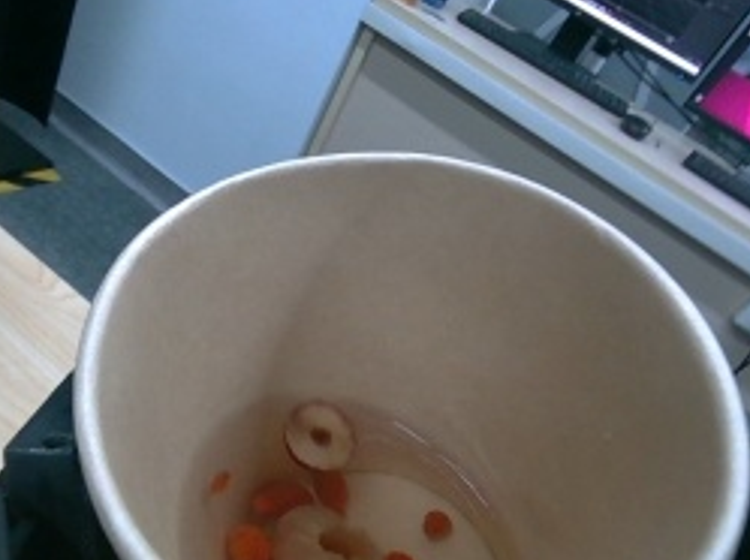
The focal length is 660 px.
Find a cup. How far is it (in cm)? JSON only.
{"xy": [396, 284], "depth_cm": 11.0}
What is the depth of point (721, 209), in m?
1.14
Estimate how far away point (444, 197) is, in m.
0.10
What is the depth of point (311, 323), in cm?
11.4
